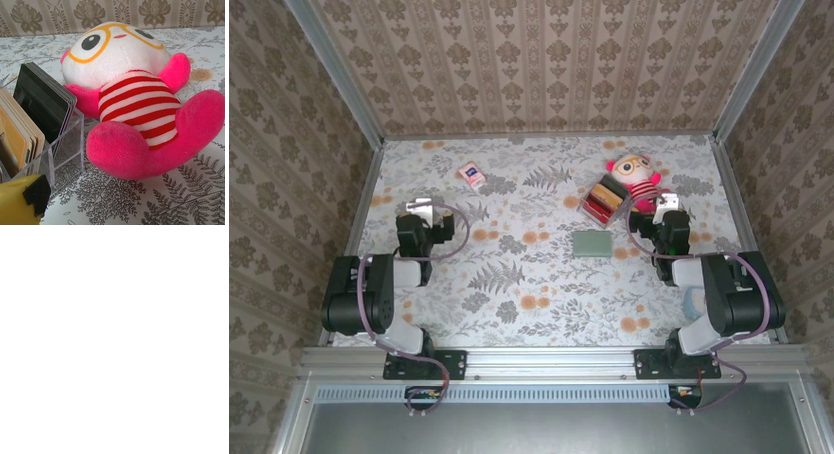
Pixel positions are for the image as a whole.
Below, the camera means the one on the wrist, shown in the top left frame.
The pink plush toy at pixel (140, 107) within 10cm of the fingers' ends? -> yes
